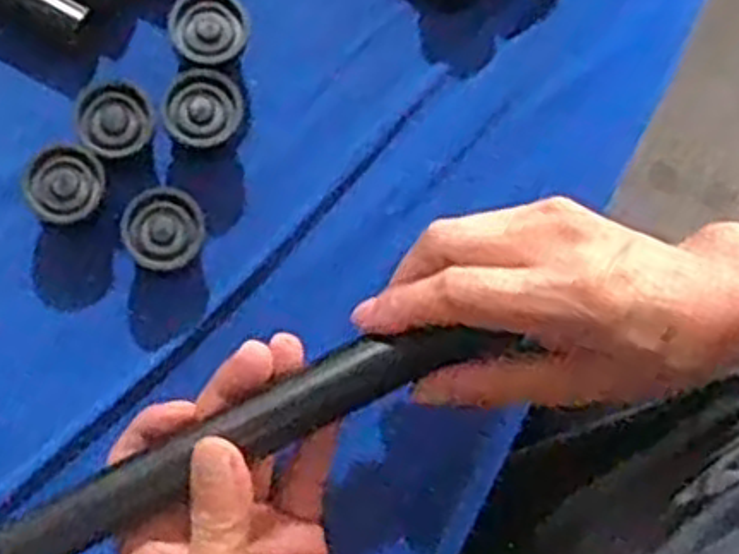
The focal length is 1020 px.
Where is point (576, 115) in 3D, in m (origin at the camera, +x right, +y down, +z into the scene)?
(0.098, -0.077, 0.498)

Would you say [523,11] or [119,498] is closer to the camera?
[119,498]

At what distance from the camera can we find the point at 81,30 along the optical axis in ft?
1.51

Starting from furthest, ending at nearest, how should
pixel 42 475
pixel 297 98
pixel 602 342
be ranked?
pixel 297 98 → pixel 42 475 → pixel 602 342

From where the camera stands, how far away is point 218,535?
0.36m

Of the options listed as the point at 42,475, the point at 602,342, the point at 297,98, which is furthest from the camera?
the point at 297,98

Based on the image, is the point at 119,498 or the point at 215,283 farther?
the point at 215,283

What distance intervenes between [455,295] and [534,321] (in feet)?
0.10

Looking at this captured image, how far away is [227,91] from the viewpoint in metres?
0.45

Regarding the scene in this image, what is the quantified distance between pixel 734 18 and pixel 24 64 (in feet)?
3.28

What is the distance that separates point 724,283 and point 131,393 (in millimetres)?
248

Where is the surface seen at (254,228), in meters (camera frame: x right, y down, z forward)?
(-0.053, -0.022, 0.465)

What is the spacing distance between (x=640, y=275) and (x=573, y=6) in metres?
0.17

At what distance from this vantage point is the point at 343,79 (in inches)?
19.12

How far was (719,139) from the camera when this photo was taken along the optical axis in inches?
48.10

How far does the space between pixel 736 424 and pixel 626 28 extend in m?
0.20

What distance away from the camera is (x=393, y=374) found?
39.4cm

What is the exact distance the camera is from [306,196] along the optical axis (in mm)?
473

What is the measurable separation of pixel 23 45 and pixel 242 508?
0.24 meters

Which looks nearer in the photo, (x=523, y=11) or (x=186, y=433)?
(x=186, y=433)

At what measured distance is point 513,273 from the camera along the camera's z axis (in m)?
0.38

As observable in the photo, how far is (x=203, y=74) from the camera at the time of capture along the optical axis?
1.463ft

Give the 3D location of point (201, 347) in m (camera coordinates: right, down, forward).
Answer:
(-0.075, 0.031, 0.453)
